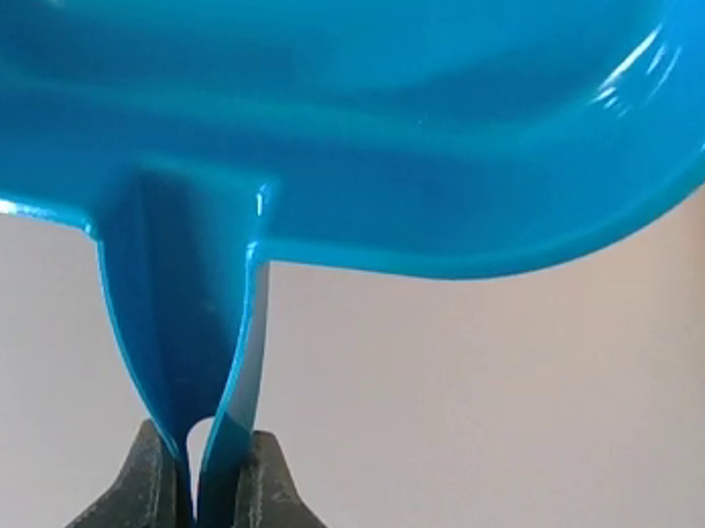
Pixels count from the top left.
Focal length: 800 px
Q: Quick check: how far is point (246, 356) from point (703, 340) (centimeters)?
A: 25.8 cm.
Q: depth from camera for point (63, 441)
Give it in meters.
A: 0.307 m.
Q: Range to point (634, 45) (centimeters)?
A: 9.4 cm.
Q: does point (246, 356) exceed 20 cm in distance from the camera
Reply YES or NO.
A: NO.
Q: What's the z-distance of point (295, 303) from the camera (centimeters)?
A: 27.5 cm.
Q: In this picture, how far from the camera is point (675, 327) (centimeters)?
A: 31.3 cm.
